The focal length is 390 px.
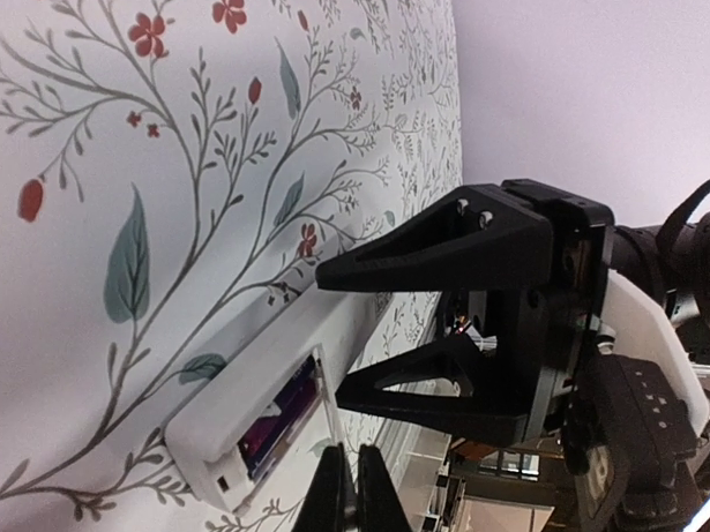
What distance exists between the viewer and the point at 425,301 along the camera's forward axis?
406mm

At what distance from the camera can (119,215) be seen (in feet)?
0.259

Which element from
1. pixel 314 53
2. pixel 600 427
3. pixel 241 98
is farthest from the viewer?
pixel 314 53

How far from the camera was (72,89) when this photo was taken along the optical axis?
0.203 feet

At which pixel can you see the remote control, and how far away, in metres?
(255, 364), 0.119 metres

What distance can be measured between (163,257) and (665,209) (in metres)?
0.786

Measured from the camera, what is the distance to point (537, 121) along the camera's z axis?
23.07 inches

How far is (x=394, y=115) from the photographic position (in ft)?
0.857

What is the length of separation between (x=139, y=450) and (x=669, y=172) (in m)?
0.790

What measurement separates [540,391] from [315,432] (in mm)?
109

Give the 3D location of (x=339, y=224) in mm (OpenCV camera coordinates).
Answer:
(-7, -20, 192)

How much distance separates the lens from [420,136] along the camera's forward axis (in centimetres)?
34.0

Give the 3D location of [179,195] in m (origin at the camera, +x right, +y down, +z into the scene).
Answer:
(-0.047, -0.019, 0.097)

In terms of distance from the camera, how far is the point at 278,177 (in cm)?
14.0

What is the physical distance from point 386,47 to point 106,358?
244 millimetres

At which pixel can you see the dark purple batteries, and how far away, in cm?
[278,411], 11.4 cm

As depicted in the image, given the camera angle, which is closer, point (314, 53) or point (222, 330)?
point (222, 330)

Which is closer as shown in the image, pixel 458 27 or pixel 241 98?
pixel 241 98

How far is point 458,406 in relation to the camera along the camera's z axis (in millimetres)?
147
